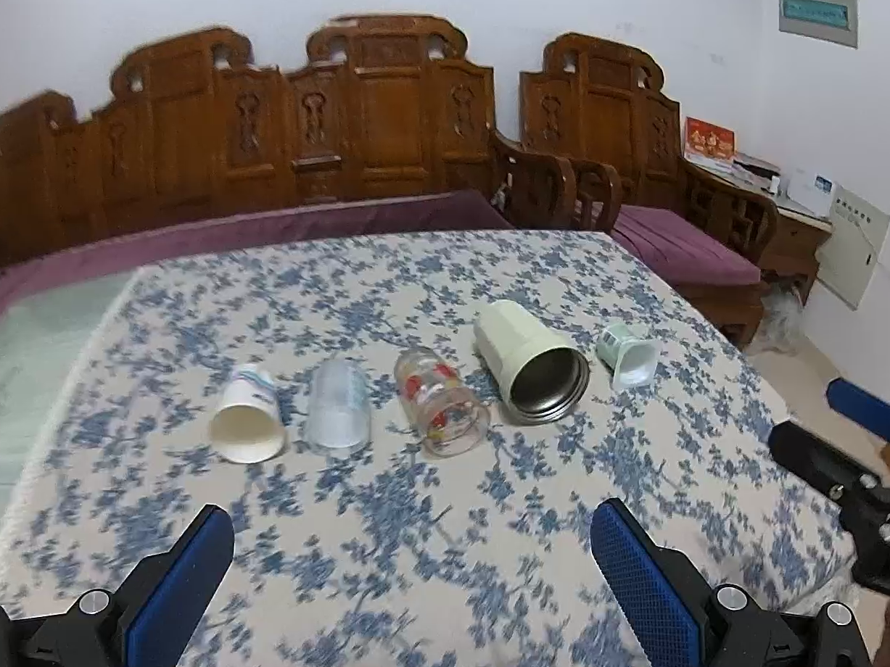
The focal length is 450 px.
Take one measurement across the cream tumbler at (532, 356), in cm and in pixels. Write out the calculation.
Actual size ≈ 14.5 cm
Endpoints: (507, 298), (560, 418)
Apparent size = √((560 − 507)² + (418 − 298)²) = 131 px
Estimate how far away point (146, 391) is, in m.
0.476
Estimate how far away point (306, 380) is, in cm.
49.6
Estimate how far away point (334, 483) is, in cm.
38.6
